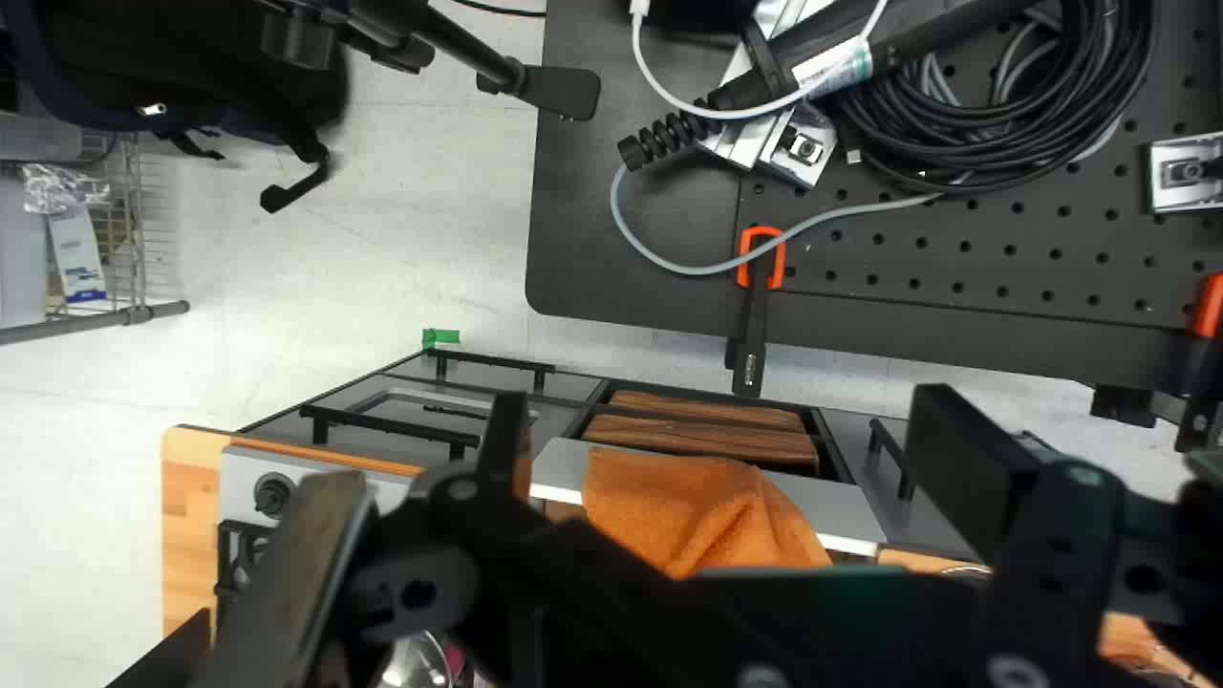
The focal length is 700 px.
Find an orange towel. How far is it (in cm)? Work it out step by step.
Position in the image: (694, 509)
Edges: (585, 508), (811, 527)
Apparent span = √((811 − 585)² + (527 − 508)²) = 227 px
Physical span ≈ 22.2 cm
Depth = focal length × physical span ÷ apparent span = 700 × 22.2 ÷ 227 = 68.5 cm
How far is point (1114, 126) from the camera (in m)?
0.421
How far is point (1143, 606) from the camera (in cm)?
11.5
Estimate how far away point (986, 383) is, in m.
1.209
